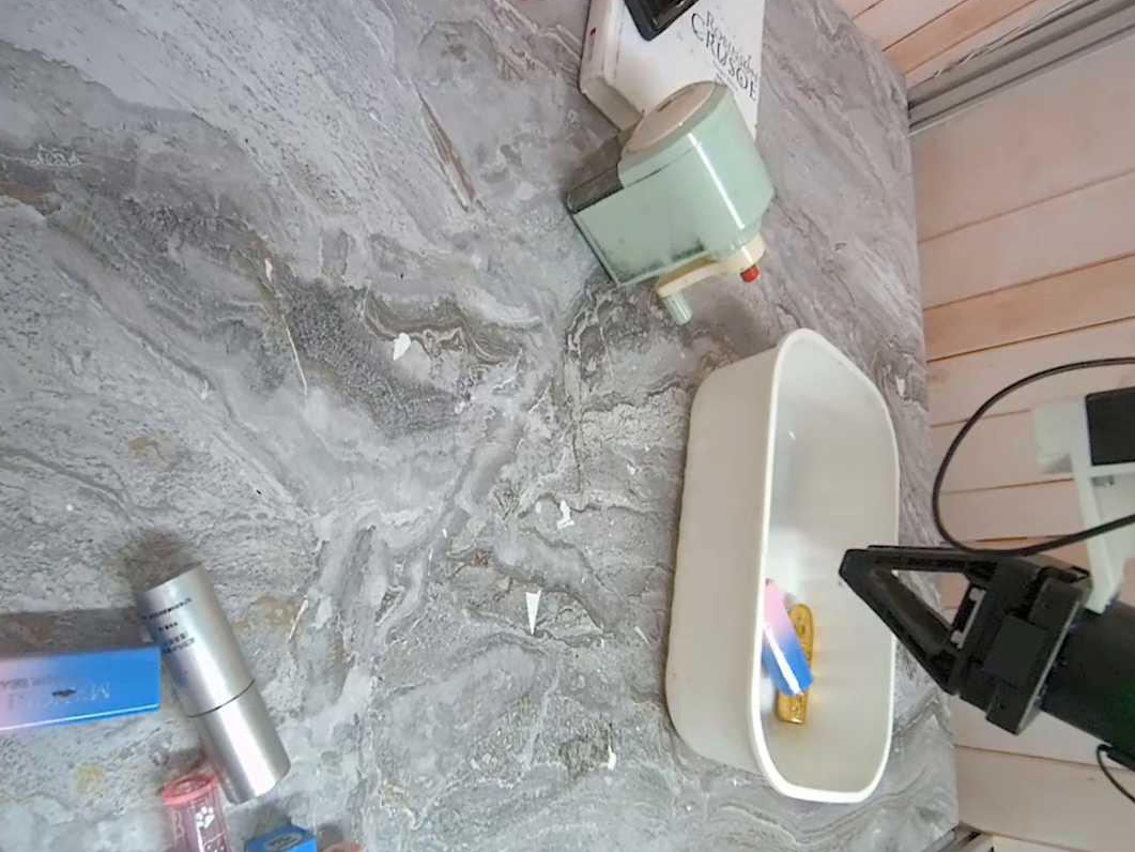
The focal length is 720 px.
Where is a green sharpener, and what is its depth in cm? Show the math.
Position in the image: (668, 201)
Opposite edges: (634, 127), (724, 271)
Apparent size = √((724 − 634)² + (271 − 127)²) = 170 px
Real size ≈ 7.9 cm
Distance = focal length × real size ÷ apparent size = 720 × 7.9 ÷ 170 = 33.5 cm
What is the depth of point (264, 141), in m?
0.28
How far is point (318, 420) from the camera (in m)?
0.28
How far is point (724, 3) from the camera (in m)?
0.47
